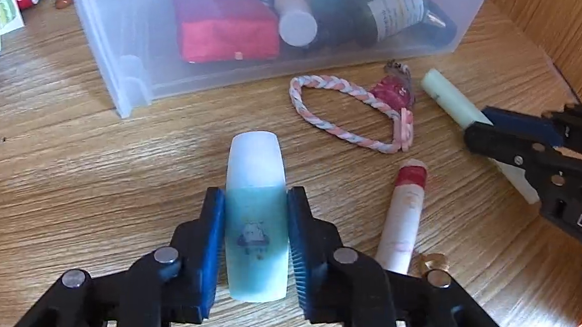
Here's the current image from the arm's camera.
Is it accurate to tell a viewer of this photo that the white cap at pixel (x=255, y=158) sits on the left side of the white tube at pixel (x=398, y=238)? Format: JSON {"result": "yes"}
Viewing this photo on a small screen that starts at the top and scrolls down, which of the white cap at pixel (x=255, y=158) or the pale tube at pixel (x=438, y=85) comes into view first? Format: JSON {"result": "the pale tube"}
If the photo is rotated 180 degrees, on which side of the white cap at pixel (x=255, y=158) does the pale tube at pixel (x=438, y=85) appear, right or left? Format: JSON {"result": "left"}
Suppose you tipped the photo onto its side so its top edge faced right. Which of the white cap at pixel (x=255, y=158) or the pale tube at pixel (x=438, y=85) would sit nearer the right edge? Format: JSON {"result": "the pale tube"}
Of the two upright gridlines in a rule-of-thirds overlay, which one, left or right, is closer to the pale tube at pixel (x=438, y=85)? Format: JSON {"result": "right"}
